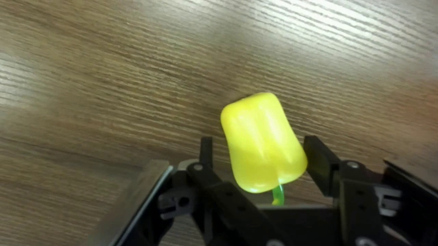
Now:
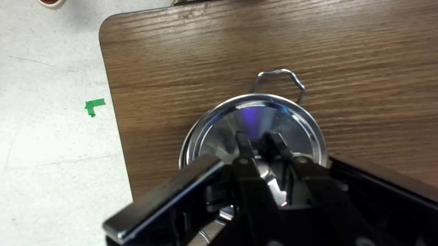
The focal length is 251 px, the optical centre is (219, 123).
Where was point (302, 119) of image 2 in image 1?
out of view
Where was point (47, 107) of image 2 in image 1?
out of view
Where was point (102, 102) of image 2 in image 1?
out of view
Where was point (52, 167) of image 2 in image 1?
out of view
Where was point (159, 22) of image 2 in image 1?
out of view
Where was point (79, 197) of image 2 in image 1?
out of view
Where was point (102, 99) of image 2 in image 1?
out of view
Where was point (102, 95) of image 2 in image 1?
out of view
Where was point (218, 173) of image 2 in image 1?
on the gripper
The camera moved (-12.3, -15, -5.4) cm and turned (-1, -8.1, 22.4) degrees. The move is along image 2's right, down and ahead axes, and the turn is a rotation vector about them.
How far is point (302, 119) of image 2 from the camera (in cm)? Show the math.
In image 1: out of view, so can't triangulate
Depth ≈ 17.9 cm
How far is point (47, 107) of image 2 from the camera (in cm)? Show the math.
In image 1: out of view, so can't triangulate
Depth ≈ 97.4 cm
